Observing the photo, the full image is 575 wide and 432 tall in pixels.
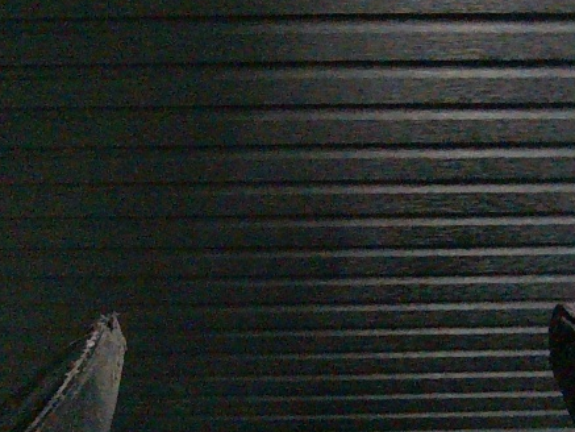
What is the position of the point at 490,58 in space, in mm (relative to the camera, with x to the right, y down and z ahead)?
(99, -77, 256)

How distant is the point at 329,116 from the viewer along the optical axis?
0.27 metres

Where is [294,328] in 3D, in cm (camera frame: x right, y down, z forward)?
(0.4, 7.4, 34.9)

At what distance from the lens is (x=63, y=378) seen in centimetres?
8.1

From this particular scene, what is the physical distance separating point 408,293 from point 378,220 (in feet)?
0.19

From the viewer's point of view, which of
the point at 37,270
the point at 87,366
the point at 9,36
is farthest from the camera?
the point at 37,270

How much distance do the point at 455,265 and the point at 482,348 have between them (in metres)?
0.08

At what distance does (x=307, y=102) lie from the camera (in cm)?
26.7

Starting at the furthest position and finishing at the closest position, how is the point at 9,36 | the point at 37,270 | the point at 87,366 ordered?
the point at 37,270
the point at 9,36
the point at 87,366

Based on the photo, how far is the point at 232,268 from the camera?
32.2 centimetres

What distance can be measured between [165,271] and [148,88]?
0.375 ft

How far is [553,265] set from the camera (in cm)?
32.3

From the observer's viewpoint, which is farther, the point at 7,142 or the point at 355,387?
the point at 355,387

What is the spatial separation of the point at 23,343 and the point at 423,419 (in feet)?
0.95

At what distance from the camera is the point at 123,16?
24.5 cm

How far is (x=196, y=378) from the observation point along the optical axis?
36.8 cm

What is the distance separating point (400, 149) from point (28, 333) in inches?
10.38

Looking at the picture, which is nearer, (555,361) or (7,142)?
(555,361)

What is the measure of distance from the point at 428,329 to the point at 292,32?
0.695 feet

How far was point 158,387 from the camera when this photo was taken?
0.37 metres

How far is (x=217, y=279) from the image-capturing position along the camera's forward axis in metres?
0.33

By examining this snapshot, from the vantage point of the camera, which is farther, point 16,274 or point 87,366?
point 16,274

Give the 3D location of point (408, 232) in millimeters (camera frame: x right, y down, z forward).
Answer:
(71, 9, 310)
